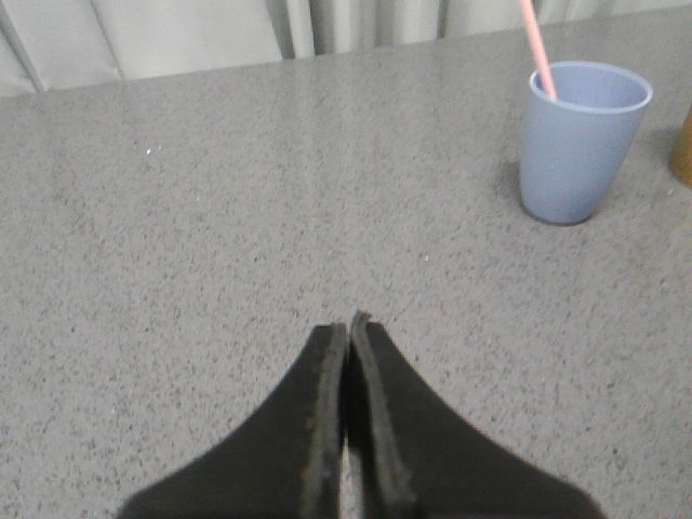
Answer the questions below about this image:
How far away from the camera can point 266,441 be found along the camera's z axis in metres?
0.07

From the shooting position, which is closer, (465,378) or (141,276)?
(465,378)

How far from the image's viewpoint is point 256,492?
0.193 ft

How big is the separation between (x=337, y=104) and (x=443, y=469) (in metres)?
0.55

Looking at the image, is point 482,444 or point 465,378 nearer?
point 482,444

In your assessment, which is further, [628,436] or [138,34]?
[138,34]

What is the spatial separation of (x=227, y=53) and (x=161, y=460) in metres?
0.51

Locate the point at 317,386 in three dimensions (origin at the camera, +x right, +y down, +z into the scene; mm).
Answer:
(-5, 25, 89)

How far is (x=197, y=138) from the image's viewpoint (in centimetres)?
53.4

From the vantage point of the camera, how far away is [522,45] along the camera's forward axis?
0.69 meters

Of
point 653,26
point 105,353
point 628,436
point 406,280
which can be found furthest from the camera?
point 653,26

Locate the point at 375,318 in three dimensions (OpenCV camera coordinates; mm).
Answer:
(19, 54, 348)

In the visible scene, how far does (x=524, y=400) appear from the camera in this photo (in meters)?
0.30

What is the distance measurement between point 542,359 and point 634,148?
277 millimetres

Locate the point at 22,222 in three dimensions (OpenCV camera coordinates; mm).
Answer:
(-266, -11, 439)

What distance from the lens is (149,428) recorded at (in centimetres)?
29.4

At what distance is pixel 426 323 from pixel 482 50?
47.0 centimetres

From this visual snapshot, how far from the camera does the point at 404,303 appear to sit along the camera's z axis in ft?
1.17

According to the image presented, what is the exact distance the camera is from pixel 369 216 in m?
0.43

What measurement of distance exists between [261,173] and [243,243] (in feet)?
0.32

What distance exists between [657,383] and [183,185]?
0.39m

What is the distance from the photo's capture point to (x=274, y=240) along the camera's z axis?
16.16 inches

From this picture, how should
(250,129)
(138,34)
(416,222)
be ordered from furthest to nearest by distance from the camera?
(138,34) > (250,129) > (416,222)
